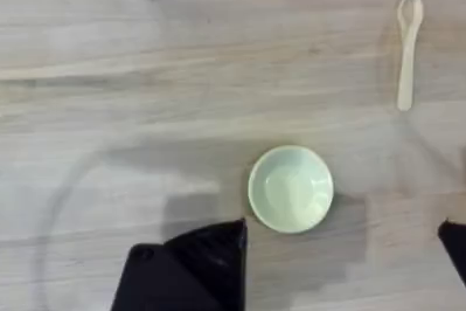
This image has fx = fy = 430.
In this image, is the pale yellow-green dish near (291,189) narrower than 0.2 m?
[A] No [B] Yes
B
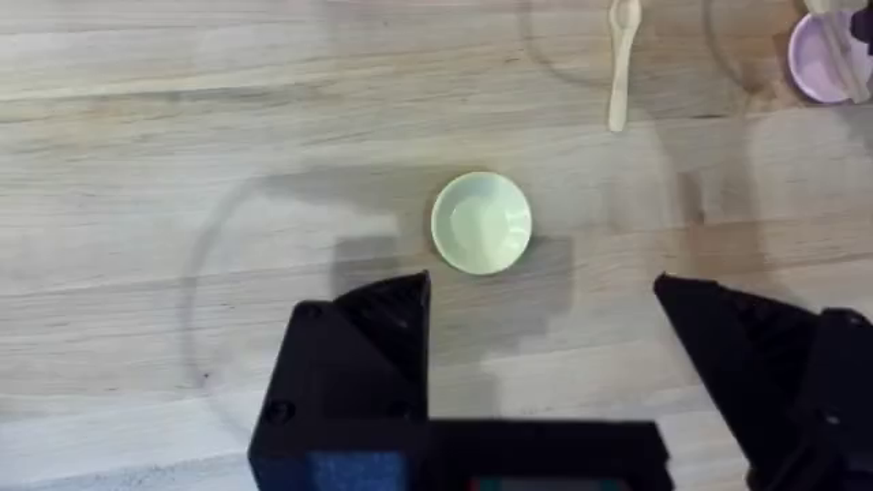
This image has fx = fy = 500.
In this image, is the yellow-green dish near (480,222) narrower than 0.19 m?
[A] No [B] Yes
B
